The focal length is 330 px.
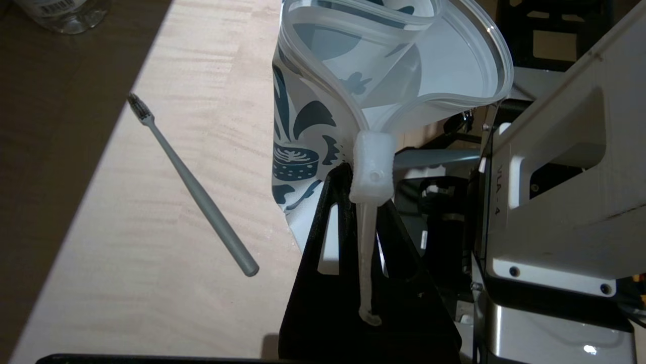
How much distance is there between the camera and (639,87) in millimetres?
200

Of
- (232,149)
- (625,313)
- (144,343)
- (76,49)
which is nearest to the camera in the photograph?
(144,343)

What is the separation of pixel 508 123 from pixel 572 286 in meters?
0.205

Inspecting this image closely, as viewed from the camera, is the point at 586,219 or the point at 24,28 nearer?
the point at 586,219

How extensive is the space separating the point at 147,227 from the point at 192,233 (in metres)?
0.035

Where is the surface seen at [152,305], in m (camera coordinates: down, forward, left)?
(0.083, 0.230, 0.119)

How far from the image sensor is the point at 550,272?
36.4 cm

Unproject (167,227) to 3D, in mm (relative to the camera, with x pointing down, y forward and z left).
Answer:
(30, 247, 116)

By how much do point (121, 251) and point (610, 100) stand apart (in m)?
0.366

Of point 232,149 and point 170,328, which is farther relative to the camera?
point 232,149

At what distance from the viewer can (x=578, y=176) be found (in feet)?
0.804

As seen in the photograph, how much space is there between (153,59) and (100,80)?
0.049 metres

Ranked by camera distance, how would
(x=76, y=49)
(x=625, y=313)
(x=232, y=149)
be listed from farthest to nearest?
(x=625, y=313)
(x=76, y=49)
(x=232, y=149)

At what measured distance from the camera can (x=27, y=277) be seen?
9.33 inches

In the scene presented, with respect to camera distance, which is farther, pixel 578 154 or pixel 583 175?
pixel 578 154

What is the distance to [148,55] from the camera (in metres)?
0.294

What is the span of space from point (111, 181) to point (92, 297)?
87 millimetres

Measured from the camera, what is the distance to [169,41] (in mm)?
298

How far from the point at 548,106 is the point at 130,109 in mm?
381

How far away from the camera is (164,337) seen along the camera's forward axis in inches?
8.80

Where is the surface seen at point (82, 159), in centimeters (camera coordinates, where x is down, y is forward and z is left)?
(-2.3, 26.5, 19.5)

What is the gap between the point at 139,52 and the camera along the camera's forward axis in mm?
295

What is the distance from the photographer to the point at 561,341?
1.108 feet
